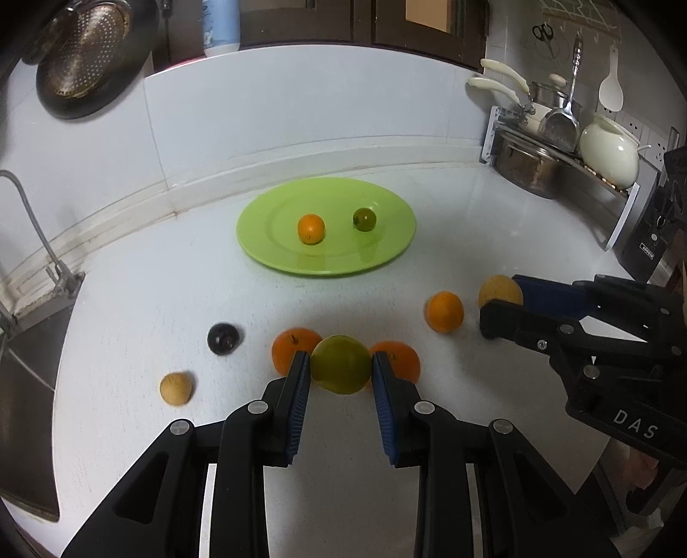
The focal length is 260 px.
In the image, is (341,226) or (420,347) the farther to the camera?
(341,226)

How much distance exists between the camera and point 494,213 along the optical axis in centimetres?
37.2

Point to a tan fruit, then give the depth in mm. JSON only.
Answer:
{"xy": [176, 389], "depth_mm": 156}

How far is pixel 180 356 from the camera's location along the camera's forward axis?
0.644 ft

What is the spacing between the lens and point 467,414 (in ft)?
0.539

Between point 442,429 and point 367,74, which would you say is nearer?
point 442,429

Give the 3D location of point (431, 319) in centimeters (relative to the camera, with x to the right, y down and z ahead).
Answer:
(7.5, 2.4, 20.8)

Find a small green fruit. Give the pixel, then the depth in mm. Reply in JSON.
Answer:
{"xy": [364, 219], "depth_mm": 295}

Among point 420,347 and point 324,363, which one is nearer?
point 324,363

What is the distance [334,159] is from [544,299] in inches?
16.52

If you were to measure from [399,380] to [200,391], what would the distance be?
16.1cm

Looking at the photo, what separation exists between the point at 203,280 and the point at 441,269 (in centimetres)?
26.0

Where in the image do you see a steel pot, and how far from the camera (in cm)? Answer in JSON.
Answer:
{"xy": [526, 165], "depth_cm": 43.1}

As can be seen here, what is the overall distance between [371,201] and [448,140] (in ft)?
1.134

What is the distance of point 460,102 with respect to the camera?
0.439 m

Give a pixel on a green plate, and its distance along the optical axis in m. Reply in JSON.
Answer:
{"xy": [258, 241], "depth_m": 0.279}

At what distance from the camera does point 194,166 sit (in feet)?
1.131

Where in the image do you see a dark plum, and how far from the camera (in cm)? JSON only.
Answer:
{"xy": [222, 339], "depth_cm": 18.8}

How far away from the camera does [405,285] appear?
0.840 ft

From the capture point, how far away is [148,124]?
25.7cm

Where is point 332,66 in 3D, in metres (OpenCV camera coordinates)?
(-0.014, -0.367, 0.315)

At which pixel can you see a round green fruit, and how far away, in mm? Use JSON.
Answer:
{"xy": [341, 376], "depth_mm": 110}

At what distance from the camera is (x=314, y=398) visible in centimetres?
17.8
